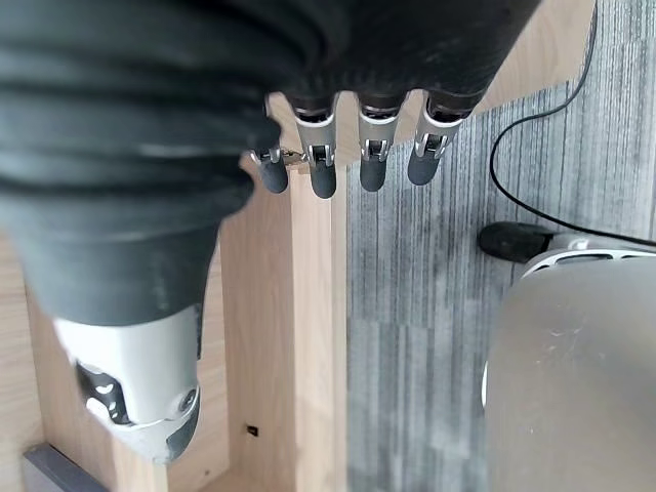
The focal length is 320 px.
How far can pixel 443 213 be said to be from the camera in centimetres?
62.2

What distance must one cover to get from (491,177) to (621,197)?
0.596ft

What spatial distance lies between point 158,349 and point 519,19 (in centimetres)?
9.2

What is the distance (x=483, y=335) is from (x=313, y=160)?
0.579 metres

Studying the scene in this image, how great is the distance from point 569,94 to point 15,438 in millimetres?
1049

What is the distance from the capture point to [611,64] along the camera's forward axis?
0.473 metres

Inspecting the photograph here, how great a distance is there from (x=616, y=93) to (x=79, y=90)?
690mm

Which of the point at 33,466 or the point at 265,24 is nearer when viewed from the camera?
the point at 265,24

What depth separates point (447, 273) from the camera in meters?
0.628

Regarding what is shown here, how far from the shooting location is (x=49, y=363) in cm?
53.5

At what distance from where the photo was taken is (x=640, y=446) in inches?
4.62

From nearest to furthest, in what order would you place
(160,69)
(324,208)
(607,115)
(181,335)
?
(160,69), (181,335), (607,115), (324,208)

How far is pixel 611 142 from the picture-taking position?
483 millimetres

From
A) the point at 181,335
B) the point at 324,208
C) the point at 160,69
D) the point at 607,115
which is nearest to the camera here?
the point at 160,69

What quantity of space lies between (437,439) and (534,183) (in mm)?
524

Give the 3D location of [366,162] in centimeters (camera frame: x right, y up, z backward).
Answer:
(2.9, 5.3, -17.3)

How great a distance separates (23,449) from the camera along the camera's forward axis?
53.2 cm

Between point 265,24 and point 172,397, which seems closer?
point 265,24

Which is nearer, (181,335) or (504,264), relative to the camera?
(181,335)

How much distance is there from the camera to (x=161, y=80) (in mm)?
40

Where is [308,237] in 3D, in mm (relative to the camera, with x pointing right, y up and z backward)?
(-9, 55, -723)

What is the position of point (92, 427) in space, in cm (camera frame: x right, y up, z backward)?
(-33.0, -25.1, -48.8)

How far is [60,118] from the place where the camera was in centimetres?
3.8
